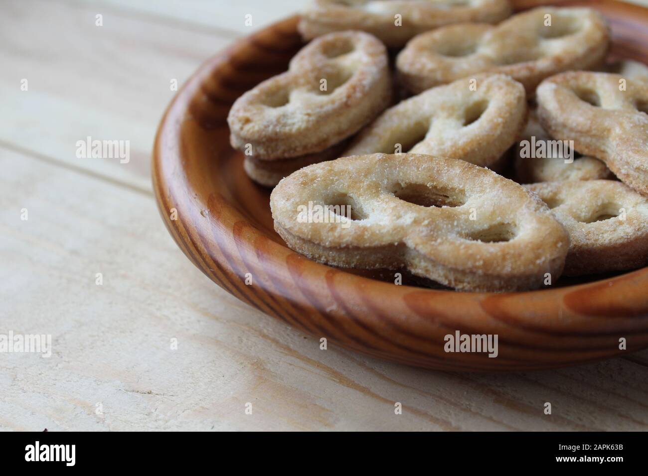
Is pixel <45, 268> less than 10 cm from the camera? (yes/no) no
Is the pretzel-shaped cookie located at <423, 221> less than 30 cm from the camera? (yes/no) yes
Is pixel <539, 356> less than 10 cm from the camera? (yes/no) no
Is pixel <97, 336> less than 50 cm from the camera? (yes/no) yes
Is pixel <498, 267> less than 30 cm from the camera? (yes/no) yes
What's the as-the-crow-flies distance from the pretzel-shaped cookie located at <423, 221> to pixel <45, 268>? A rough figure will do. 4 in
